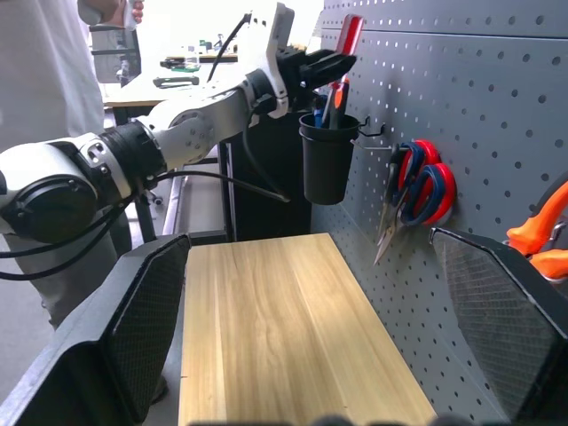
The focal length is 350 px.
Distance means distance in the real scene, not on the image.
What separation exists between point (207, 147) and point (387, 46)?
0.239 metres

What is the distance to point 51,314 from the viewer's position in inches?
31.27

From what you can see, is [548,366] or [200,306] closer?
[548,366]

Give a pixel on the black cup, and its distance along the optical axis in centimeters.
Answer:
(327, 163), 46.2 centimeters

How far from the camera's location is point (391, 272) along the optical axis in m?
0.456

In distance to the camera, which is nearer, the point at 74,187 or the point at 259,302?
the point at 74,187

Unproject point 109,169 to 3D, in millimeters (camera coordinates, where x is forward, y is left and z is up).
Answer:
(293, 145, 36)

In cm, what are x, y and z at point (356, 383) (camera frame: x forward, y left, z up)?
(41.8, -9.0, -20.6)

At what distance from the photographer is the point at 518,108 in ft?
0.794

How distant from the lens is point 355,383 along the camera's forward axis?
418mm

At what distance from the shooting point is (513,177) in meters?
0.253

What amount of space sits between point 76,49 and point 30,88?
0.128 metres

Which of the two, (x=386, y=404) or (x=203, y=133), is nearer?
(x=203, y=133)

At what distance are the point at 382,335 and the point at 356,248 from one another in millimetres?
145

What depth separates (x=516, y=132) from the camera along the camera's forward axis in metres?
0.245

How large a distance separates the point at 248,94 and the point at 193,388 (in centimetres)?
34.1

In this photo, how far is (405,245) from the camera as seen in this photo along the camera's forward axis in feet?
1.363

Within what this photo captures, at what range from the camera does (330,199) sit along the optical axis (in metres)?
0.495
